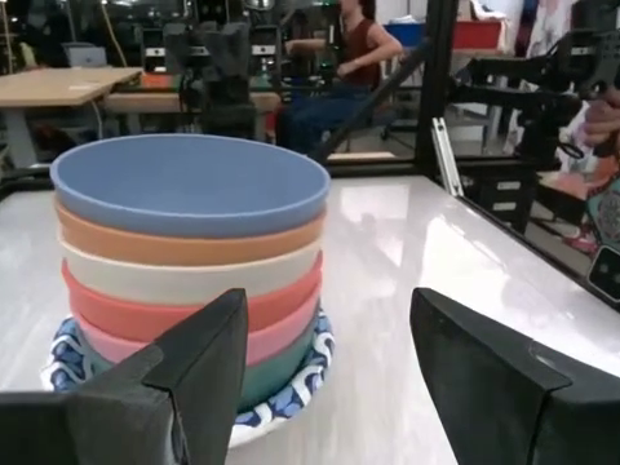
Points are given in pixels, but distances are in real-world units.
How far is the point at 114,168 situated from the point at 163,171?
0.037m

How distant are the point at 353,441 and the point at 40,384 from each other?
22.2cm

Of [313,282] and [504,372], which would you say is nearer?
[504,372]

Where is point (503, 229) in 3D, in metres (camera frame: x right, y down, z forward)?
(0.253, -0.004, 0.559)

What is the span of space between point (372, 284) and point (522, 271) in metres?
0.167

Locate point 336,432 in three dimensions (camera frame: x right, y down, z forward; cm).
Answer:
(1.6, 12.6, 26.4)

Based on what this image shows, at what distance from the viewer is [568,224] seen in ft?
6.590

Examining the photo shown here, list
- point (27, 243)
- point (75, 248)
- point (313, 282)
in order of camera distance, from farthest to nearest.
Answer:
point (27, 243)
point (313, 282)
point (75, 248)

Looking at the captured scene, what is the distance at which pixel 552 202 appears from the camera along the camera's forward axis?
81.63 inches

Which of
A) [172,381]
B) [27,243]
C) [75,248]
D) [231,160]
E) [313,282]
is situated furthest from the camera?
[27,243]

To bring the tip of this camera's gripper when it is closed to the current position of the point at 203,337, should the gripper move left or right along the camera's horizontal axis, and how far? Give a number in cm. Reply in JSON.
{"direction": "left", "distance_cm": 2.5}

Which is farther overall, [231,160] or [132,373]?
[231,160]

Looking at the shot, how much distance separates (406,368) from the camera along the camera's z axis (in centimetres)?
31.9

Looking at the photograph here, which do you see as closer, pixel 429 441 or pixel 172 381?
pixel 172 381

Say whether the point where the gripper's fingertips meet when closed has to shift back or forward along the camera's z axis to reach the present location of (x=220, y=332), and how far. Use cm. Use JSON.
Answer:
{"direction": "back", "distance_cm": 3.1}

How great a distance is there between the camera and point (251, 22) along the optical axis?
564mm

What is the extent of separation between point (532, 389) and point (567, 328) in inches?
14.43

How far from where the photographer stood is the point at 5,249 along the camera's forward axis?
45.9cm

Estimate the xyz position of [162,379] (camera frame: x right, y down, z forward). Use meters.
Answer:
(-0.022, 0.022, 0.061)

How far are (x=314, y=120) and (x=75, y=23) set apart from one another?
79.47 inches

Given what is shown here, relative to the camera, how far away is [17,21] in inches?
108.87

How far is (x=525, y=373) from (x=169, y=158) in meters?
0.257

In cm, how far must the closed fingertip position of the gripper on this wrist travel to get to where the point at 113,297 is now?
11.4

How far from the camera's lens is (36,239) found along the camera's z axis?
486 mm

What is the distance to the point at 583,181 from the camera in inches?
76.36

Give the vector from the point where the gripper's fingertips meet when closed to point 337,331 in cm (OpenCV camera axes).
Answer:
(1.8, 6.4, 24.7)

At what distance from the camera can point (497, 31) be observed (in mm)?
2592
